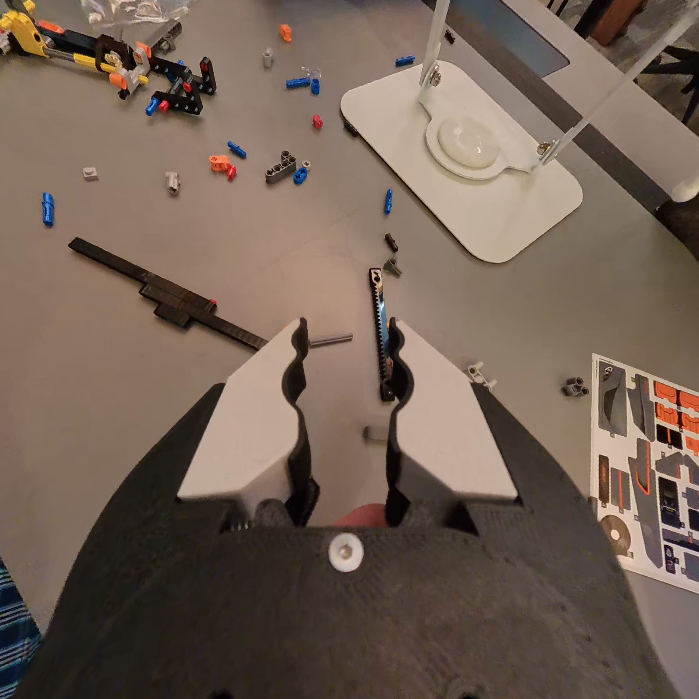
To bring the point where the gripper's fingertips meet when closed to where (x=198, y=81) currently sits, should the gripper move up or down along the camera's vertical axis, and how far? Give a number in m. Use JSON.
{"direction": "up", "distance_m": 0.217}

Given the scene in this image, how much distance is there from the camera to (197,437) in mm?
74

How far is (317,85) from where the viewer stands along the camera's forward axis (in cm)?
28.2

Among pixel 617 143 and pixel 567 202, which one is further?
pixel 617 143

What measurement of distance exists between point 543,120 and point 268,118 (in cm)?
30.4

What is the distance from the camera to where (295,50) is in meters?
0.299

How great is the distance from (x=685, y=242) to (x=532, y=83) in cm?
25.0

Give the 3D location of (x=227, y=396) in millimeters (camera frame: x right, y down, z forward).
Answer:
(-36, 14, 87)

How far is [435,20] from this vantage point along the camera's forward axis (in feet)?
0.768

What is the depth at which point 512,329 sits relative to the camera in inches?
9.43

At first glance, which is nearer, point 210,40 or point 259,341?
point 259,341

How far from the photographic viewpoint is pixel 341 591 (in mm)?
45

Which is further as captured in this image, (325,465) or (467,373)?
(467,373)

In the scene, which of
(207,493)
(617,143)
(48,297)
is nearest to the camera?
(207,493)

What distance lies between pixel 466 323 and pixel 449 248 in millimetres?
70

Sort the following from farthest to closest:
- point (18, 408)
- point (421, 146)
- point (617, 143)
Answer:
1. point (617, 143)
2. point (421, 146)
3. point (18, 408)

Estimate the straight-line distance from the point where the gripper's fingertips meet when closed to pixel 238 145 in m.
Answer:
0.210

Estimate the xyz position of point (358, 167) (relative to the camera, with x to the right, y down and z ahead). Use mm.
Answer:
(8, -165, 266)

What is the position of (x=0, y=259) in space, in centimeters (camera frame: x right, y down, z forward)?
(-22.6, -5.8, 19.0)

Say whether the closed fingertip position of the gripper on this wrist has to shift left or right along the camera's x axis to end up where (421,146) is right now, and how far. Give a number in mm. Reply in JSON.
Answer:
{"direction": "right", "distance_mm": 69}

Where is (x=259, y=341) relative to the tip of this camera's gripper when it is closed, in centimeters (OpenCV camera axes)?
(-6.1, 0.9, 4.5)

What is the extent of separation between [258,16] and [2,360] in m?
0.392

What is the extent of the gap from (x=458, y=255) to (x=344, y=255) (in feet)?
0.330

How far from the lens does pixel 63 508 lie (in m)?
0.157

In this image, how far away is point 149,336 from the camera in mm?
191

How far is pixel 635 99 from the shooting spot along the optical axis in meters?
0.377

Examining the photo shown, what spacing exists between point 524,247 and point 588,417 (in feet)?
0.497
